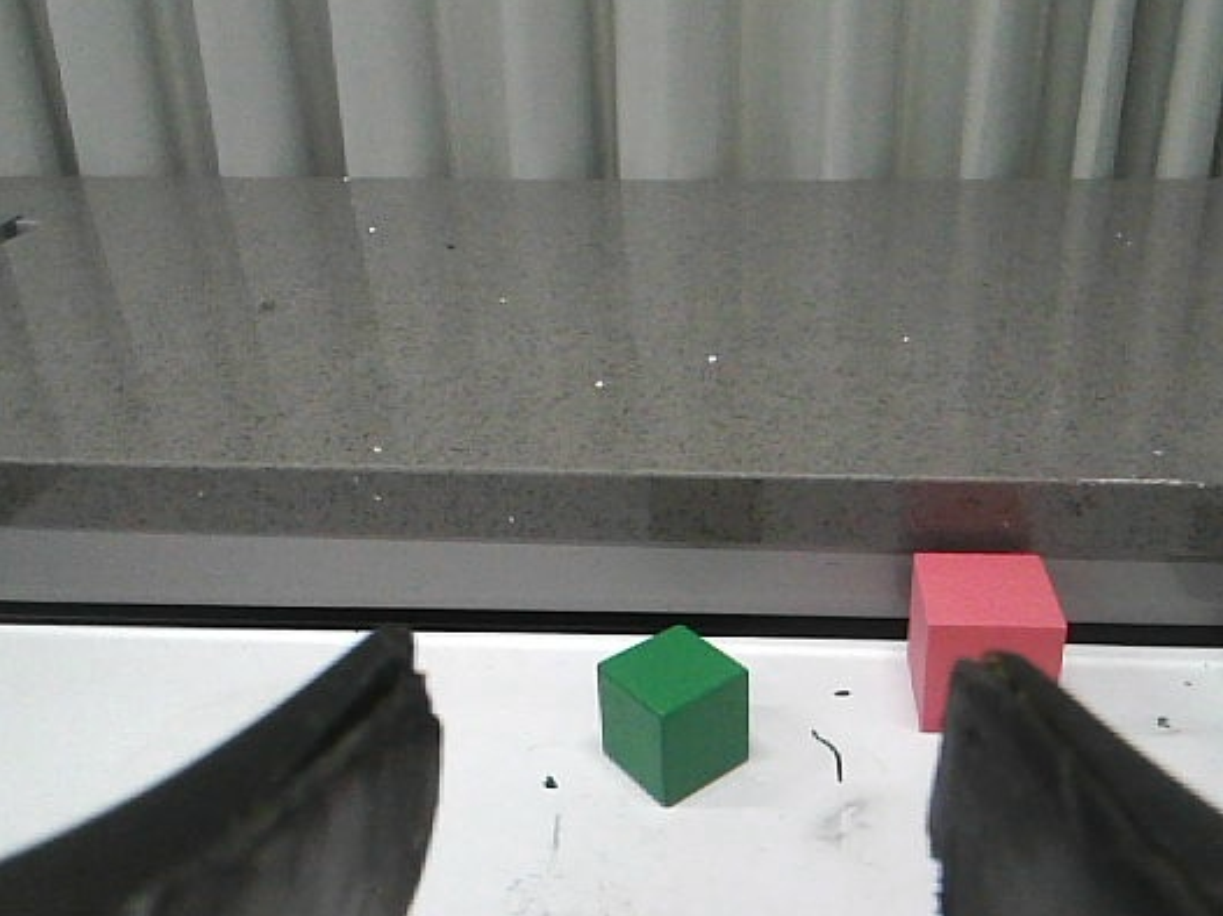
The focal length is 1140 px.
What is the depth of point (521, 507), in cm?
57.0
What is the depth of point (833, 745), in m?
0.52
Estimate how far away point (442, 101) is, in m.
1.14
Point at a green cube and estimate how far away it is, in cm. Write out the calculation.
Pixel: (673, 710)
Edge pixels: (673, 628), (673, 805)
Apparent span = 805 - 628 = 177 px
Actual span ≈ 7.5 cm
Depth = focal length · actual span / apparent span = 1140 · 7.5 / 177 = 48.3 cm
